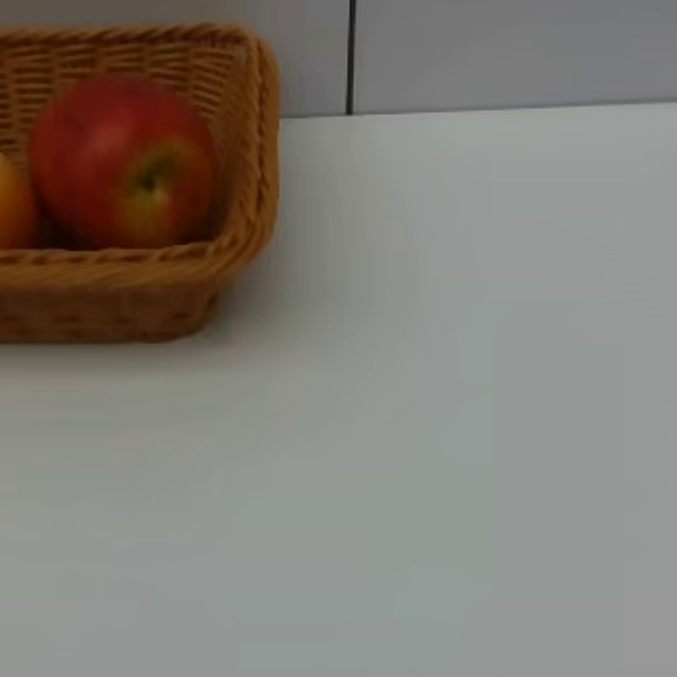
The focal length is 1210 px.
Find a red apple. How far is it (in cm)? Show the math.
Position in the image: (123, 157)
Endpoints: (31, 161), (217, 161)
Size in pixels = 217 - 31 = 186 px
Actual size ≈ 8.4 cm
Distance = focal length * actual size / size in pixels = 1210 * 8.4 / 186 = 54.6 cm
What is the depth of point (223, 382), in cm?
54.3
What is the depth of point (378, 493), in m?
0.49
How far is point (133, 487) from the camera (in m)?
0.50
